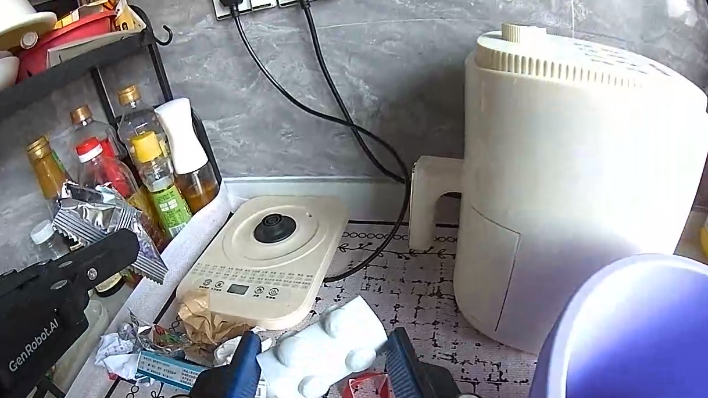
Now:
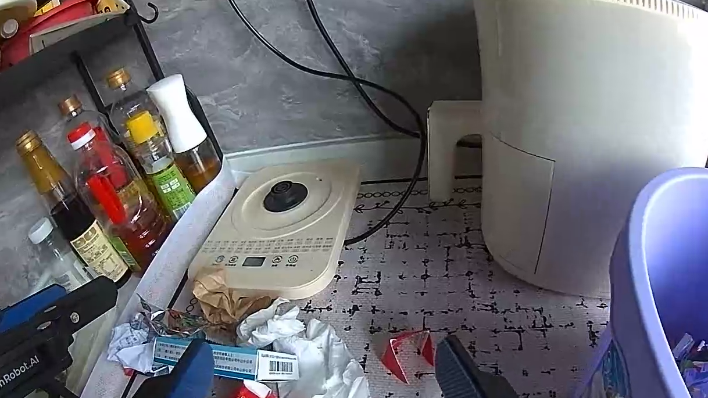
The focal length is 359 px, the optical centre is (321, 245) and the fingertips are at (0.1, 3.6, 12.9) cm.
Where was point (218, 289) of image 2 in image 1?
[201, 313]
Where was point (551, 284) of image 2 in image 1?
[511, 342]
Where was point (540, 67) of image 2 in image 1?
[516, 146]
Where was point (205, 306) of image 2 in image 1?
[188, 327]
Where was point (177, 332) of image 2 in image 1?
[160, 347]
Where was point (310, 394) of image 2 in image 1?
out of view
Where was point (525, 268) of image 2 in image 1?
[487, 325]
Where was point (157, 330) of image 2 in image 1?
[142, 343]
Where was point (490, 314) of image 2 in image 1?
[449, 363]
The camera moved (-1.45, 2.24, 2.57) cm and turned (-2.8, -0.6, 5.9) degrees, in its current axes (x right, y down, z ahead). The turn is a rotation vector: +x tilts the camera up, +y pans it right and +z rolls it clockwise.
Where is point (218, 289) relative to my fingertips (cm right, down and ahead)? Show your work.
Match in image 1: (201, 313)
Lens distortion: too large to triangulate
Depth ≈ 31.5 cm
Right of the camera ≈ -9.4 cm
Down from the camera ≈ 4.0 cm
Offset = (right, down, depth) − fingertips = (-9.4, 4.0, 31.5) − (0.1, 3.6, 12.9) = (-9.5, 0.4, 18.6) cm
Would closing now pinch that exact spot? no
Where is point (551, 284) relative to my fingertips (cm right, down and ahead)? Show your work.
Match in image 1: (511, 342)
Lens distortion: too large to triangulate
Depth ≈ 26.0 cm
Right of the camera ≈ 19.8 cm
Down from the camera ≈ 3.4 cm
Offset = (right, down, depth) − fingertips = (19.8, 3.4, 26.0) − (0.1, 3.6, 12.9) = (19.7, -0.2, 13.1) cm
Would closing now pinch that exact spot? no
